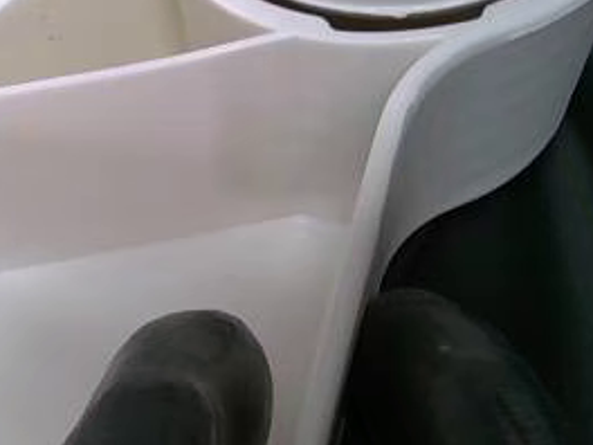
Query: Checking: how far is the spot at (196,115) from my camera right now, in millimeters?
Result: around 106 mm
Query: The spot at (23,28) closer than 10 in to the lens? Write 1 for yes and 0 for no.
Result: 1
